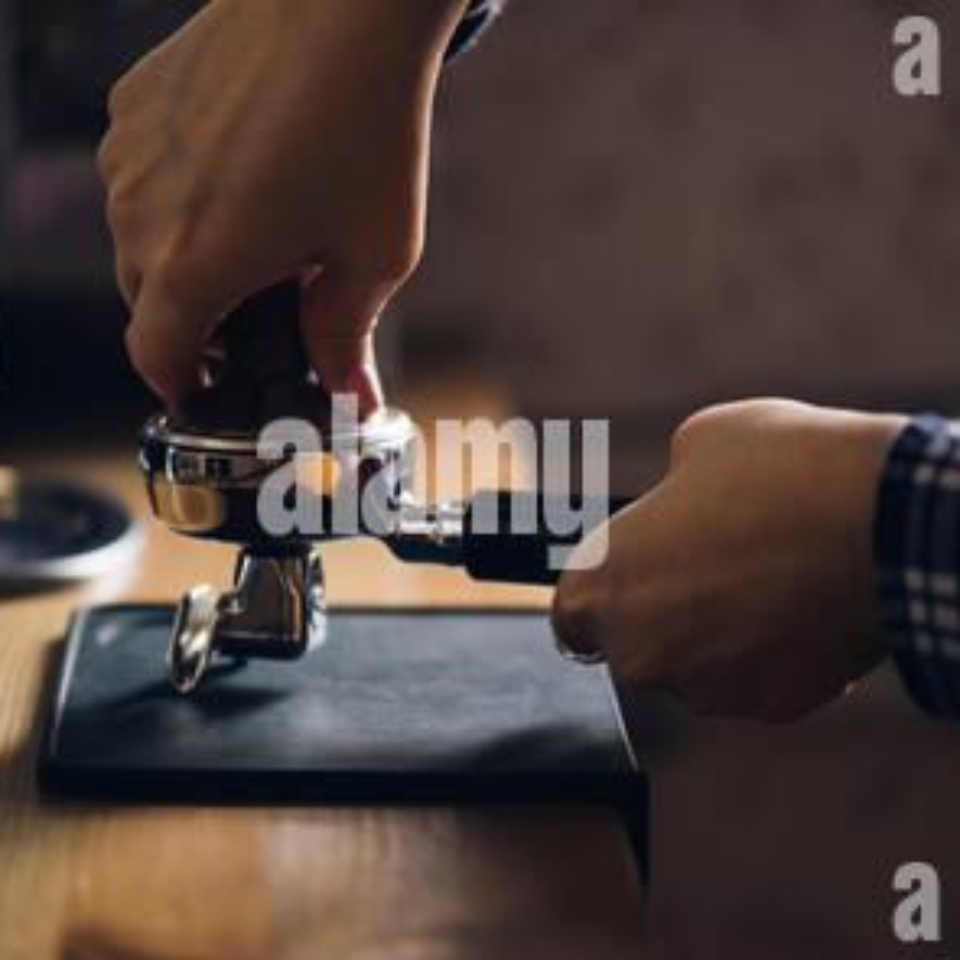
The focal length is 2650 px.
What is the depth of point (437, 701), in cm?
68.7
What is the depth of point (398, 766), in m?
0.640
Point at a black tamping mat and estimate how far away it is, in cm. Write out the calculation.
Location: (346, 717)
Edge pixels: (47, 711), (619, 724)
Span in pixels = sqrt((619 - 47)^2 + (724 - 711)^2) = 572 px
Real span ≈ 14.5 cm
Distance = focal length * real span / span in pixels = 2650 * 14.5 / 572 = 67.2 cm
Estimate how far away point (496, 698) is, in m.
0.690
